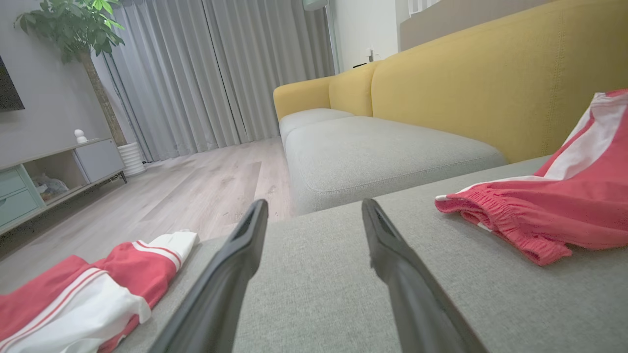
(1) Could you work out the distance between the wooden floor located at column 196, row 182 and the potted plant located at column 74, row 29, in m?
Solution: 1.92 m
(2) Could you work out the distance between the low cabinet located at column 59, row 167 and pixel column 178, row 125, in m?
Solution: 1.60 m
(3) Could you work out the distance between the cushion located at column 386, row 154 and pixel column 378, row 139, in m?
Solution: 0.14 m
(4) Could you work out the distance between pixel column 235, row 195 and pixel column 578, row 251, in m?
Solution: 1.57 m
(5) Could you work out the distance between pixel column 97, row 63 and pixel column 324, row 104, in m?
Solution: 2.82 m
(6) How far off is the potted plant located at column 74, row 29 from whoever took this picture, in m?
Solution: 2.10 m
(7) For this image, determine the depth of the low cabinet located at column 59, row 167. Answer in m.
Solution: 1.90 m
